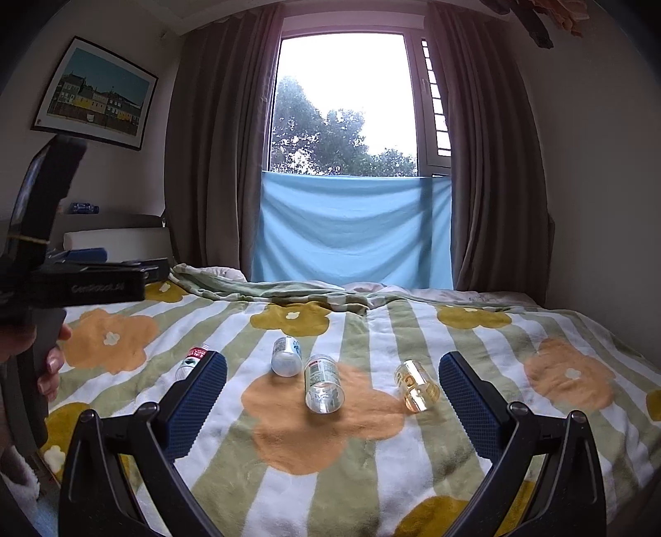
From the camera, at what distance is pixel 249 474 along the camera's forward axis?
0.236 m

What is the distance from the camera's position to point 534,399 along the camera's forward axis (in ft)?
1.070

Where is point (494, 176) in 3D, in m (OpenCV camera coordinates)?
(0.814, -0.528, 0.994)

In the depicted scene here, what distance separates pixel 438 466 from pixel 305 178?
1345mm

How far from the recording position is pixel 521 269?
105.7 centimetres

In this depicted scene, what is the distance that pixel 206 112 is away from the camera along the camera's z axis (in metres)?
1.038

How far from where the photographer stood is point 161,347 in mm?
519

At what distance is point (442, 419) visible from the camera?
32.9 centimetres

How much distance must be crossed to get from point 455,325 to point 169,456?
2.323 feet

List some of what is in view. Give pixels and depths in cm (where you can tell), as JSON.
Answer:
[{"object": "yellow cup", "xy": [414, 386], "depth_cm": 35.7}, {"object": "clear labelled cup", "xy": [324, 384]}, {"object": "brown curtains", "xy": [215, 165], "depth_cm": 108.5}, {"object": "blue-and-white cup", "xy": [286, 356], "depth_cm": 47.8}, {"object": "blue cloth", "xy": [350, 231], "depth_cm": 131.4}, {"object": "red-labelled cup", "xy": [194, 359]}]

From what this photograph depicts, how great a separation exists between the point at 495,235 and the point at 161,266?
132.1 centimetres

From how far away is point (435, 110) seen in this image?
1148 millimetres

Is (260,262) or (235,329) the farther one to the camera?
(260,262)

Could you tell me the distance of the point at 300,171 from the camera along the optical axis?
4.325 feet

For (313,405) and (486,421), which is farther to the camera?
(313,405)

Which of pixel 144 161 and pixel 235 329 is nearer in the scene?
pixel 235 329

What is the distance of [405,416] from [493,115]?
1.426 meters

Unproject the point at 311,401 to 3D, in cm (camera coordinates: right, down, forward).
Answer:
(-3.0, 18.6, 36.6)
